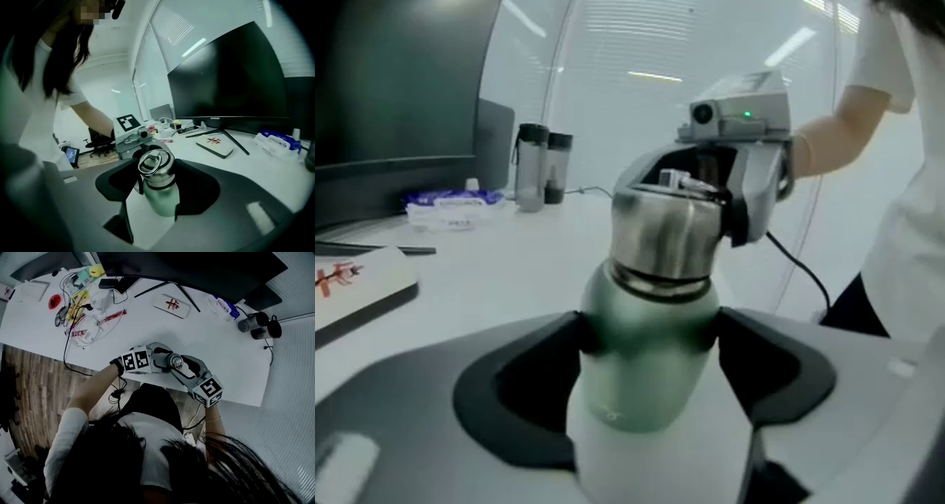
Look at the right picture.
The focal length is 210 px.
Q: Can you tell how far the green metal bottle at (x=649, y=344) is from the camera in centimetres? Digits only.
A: 9
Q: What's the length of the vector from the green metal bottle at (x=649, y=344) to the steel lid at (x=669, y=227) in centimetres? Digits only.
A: 5
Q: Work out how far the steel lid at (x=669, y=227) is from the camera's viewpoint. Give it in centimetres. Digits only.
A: 8
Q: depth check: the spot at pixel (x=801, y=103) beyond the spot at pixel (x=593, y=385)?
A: Yes
